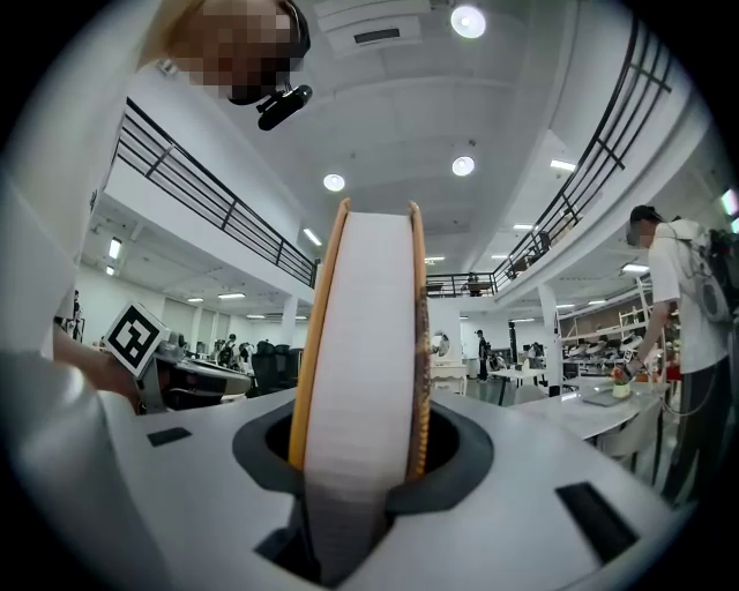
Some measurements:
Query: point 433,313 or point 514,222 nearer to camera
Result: In the depth comparison of point 433,313 and point 514,222, the closer one is point 433,313.
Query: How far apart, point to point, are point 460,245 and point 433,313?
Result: From point 460,245 to point 433,313 it is 509 centimeters.
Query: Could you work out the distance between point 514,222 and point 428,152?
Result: Between point 514,222 and point 428,152, the distance is 423 centimeters.
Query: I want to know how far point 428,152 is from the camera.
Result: From the look of it, point 428,152 is 373 centimeters from the camera.
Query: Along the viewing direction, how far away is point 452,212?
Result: The range from the camera to point 452,212 is 571 centimeters.
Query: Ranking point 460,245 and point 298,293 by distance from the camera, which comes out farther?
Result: Between point 298,293 and point 460,245, the one that lies farther from the camera is point 460,245.
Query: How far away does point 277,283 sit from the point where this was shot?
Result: The camera sees point 277,283 at a depth of 363 centimeters.
